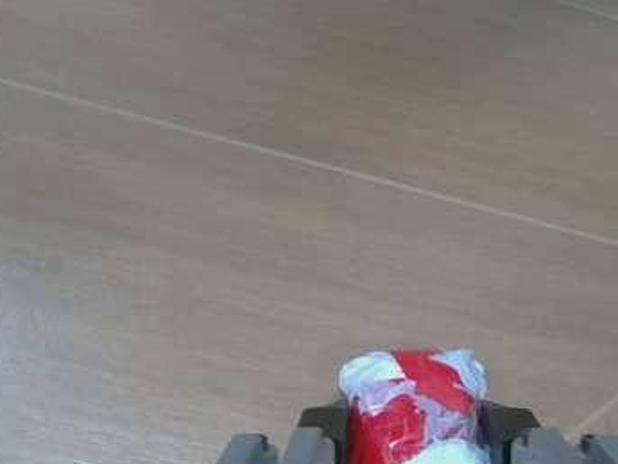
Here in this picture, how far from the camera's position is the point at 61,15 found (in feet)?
1.015

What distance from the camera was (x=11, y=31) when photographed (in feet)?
0.989

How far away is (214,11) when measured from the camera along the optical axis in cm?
32.2

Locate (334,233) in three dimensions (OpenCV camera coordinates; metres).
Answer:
(0.010, 0.001, 0.273)

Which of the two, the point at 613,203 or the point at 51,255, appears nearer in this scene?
the point at 51,255

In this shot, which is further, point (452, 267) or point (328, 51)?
point (328, 51)

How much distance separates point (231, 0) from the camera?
326 millimetres

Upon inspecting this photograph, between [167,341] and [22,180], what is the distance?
8.3 cm

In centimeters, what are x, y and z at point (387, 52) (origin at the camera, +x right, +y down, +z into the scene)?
(3.7, -8.2, 32.4)

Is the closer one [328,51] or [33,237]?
[33,237]

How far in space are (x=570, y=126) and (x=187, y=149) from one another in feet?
0.566

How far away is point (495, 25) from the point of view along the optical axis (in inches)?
13.49

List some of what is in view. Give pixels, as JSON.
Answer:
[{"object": "red-and-white scrap", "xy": [411, 416]}]

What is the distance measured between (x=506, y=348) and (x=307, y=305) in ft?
0.251

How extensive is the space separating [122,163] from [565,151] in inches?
7.45

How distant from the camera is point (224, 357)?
243mm

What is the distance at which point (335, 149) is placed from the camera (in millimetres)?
293

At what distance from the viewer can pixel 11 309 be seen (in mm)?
244
